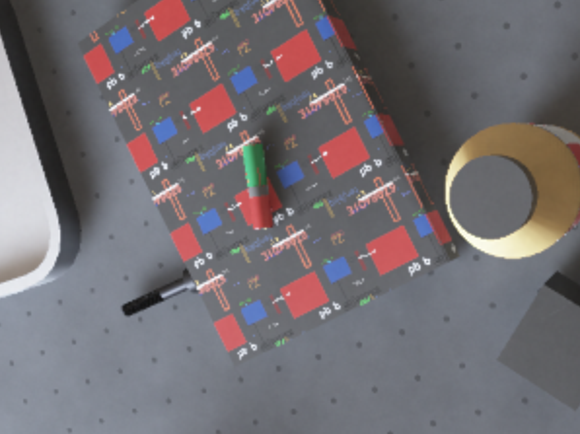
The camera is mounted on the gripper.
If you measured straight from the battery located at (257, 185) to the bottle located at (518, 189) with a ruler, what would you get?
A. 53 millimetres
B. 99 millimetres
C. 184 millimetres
C.
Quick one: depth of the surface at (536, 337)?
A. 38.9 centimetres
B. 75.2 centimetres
A.
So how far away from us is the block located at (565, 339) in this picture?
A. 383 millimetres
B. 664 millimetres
A.
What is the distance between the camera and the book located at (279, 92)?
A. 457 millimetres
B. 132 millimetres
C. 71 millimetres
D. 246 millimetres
A.
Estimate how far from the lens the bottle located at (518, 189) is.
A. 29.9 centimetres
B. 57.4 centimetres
A.
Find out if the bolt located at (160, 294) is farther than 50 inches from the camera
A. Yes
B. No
B.
